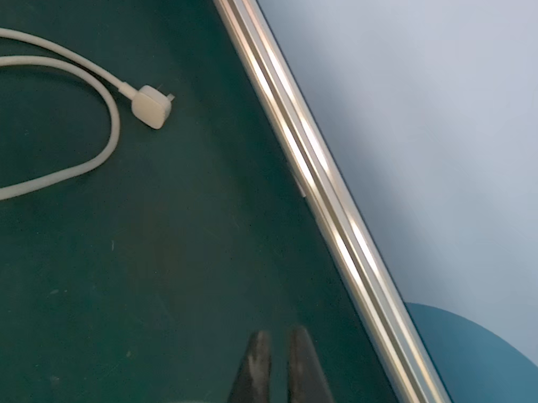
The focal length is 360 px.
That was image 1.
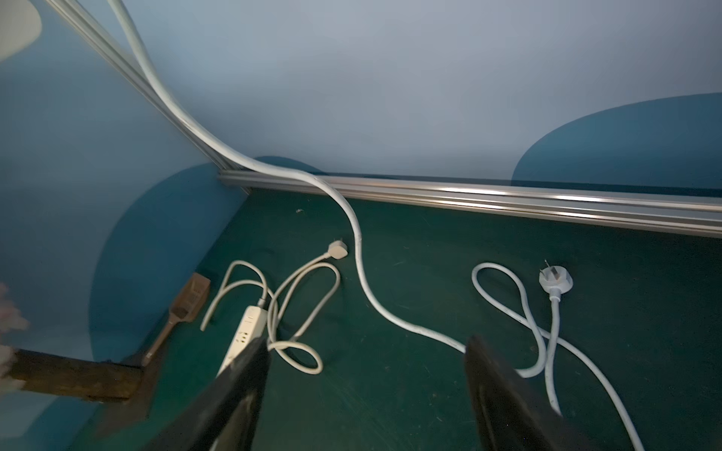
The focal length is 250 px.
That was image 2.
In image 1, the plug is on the left.
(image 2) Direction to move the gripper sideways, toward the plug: right.
